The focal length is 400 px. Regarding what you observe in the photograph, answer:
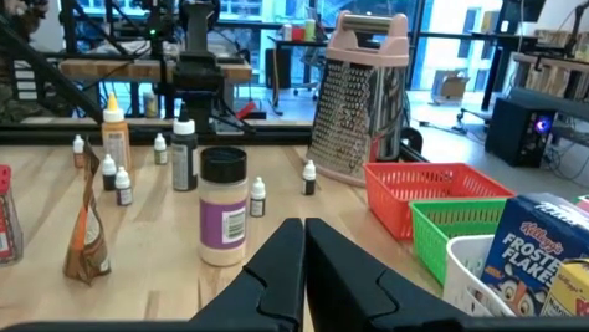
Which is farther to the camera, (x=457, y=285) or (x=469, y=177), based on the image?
(x=469, y=177)

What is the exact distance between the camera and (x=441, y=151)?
129.84 inches

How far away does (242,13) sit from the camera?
159.15 inches

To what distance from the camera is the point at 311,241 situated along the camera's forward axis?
90 millimetres

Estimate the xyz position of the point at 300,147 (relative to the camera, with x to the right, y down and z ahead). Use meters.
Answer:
(0.010, -0.035, 0.769)

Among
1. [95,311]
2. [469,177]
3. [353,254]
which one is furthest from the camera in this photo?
[469,177]

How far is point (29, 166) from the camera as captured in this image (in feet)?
1.928

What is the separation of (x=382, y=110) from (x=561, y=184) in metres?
2.747

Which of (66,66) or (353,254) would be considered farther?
(66,66)

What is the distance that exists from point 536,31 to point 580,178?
156.7 cm

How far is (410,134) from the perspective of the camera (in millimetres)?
803

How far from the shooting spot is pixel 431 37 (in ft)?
14.364

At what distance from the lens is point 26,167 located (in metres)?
0.582

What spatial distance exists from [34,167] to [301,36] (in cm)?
362.0

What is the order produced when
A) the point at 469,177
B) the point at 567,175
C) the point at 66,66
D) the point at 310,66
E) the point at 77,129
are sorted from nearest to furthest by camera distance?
the point at 469,177 < the point at 77,129 < the point at 66,66 < the point at 567,175 < the point at 310,66

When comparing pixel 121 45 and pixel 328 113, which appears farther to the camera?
pixel 121 45

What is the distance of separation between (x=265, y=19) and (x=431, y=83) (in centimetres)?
195.5

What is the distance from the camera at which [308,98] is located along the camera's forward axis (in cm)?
405.9

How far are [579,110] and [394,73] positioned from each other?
2.907m

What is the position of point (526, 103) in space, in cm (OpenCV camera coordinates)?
(173.2, -46.4, 310.0)

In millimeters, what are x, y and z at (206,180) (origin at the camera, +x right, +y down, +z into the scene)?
(-80, 14, 367)

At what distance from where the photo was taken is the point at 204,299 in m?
0.350

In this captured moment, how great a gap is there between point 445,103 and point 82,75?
12.870ft
